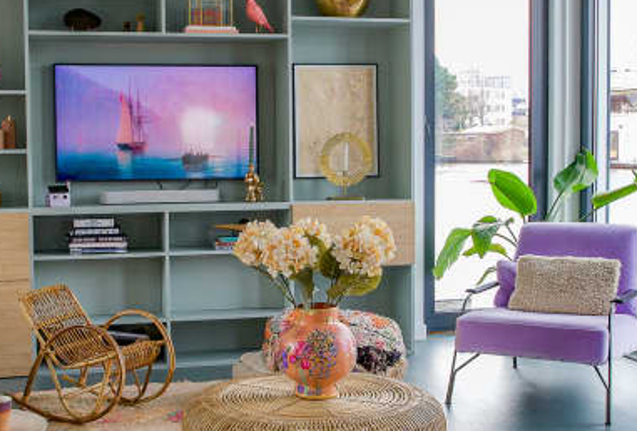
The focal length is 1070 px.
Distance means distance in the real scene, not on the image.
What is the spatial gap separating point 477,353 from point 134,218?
221cm

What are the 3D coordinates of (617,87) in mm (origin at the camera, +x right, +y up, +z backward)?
(1846, 787, -6595)

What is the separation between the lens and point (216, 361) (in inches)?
235

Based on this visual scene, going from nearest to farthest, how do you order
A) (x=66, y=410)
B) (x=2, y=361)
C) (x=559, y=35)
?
1. (x=66, y=410)
2. (x=2, y=361)
3. (x=559, y=35)

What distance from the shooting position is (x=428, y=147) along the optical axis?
6.92m

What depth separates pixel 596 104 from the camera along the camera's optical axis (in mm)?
6801

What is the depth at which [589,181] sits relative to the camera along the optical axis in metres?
6.38

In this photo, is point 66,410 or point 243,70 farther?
point 243,70

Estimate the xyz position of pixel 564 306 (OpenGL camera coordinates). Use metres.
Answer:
(1.21, -0.45, -5.23)

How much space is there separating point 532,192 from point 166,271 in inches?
96.3

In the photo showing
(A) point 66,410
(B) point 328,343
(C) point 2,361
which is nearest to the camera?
(B) point 328,343

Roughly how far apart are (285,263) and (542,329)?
6.38 ft

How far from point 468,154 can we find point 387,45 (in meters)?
0.94

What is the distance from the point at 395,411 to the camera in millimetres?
3296

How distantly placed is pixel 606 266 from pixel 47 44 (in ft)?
10.8

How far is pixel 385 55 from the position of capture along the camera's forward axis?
663 centimetres

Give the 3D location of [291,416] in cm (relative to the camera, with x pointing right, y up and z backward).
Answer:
(-8, -61, -323)

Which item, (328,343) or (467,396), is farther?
(467,396)

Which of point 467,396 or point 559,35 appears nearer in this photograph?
point 467,396

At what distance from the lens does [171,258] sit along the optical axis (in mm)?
6303

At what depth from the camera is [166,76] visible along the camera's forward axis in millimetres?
6167

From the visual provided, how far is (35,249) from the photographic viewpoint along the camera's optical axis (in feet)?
20.0

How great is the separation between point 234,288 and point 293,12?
1.68 meters
